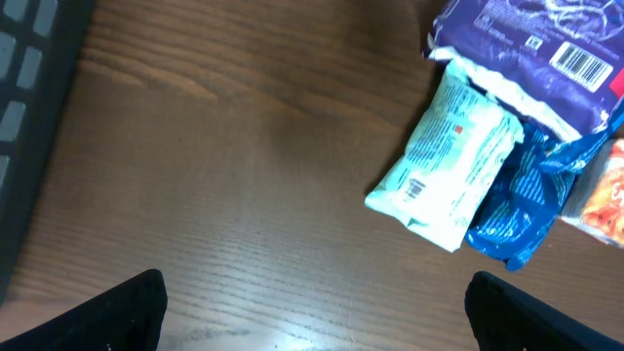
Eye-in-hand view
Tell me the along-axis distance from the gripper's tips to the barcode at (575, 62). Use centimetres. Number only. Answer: 16.1
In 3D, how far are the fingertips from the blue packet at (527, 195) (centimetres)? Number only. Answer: 21.8
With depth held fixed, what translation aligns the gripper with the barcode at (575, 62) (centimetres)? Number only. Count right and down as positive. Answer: (18.3, -4.7)
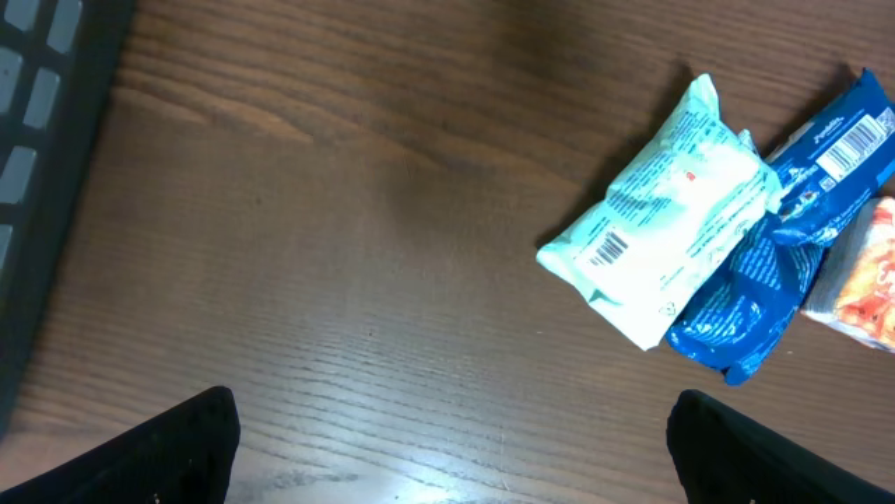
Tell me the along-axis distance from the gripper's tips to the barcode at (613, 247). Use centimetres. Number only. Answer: 14.6
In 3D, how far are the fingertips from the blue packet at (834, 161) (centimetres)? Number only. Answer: 26.4
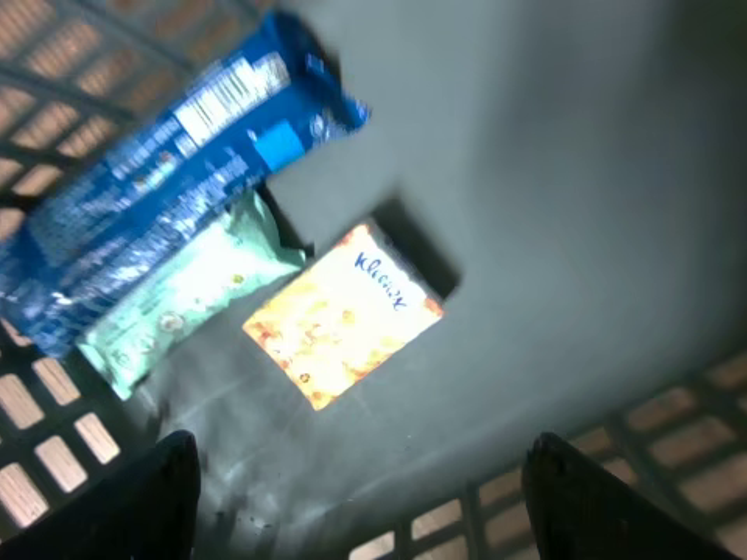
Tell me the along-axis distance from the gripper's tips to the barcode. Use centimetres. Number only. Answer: 14.6
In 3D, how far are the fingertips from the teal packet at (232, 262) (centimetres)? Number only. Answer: 14.5
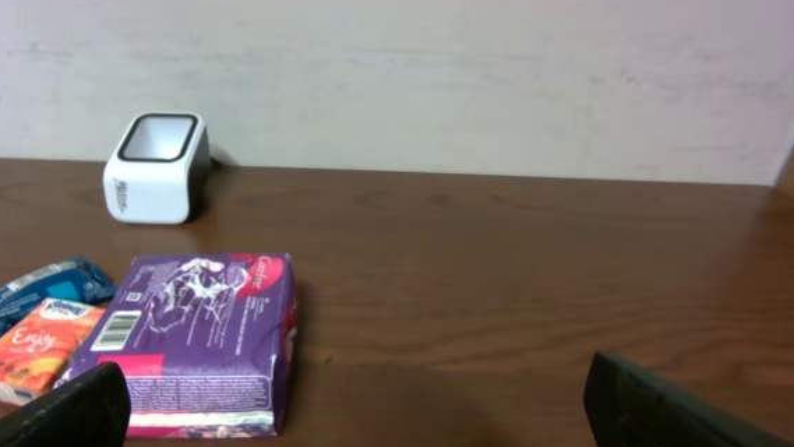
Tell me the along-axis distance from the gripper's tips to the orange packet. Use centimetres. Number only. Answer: 13.7
